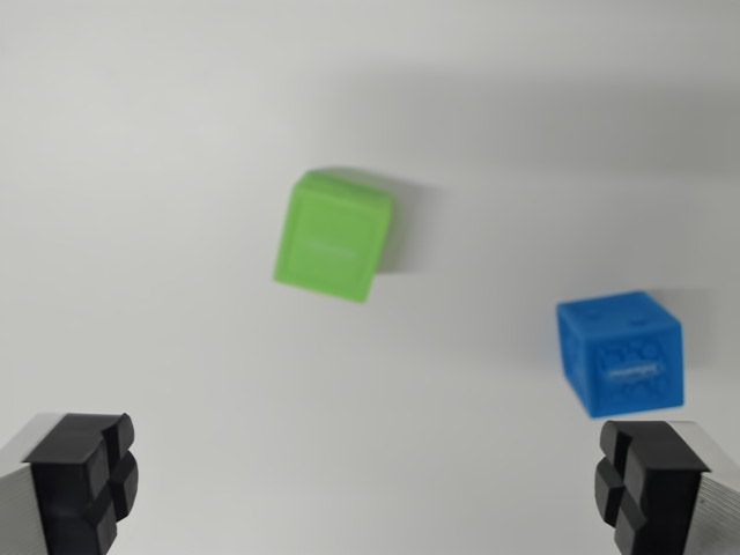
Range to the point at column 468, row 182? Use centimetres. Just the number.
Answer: 35.7
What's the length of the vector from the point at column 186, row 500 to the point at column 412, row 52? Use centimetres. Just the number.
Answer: 34.9
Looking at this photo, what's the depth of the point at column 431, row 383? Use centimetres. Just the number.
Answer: 40.0
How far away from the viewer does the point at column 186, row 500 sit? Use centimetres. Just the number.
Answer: 43.6
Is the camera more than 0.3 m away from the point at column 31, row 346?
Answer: Yes.
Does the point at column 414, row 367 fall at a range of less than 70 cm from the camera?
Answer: Yes.
